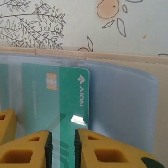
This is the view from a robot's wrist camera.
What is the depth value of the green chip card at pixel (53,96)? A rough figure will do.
12 centimeters
